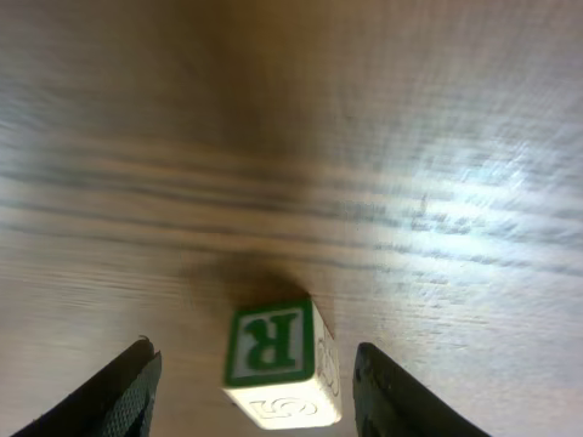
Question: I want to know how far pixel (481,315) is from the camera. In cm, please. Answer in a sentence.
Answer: From the lens, pixel (481,315) is about 14 cm away.

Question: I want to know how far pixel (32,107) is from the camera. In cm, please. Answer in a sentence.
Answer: From the lens, pixel (32,107) is about 9 cm away.

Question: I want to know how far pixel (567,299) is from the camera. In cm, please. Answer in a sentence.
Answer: From the lens, pixel (567,299) is about 13 cm away.

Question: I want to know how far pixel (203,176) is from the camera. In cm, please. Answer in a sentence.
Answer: From the lens, pixel (203,176) is about 10 cm away.

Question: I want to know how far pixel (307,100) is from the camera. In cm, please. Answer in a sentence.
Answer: From the lens, pixel (307,100) is about 9 cm away.

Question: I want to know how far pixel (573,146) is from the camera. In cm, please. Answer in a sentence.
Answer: From the lens, pixel (573,146) is about 10 cm away.

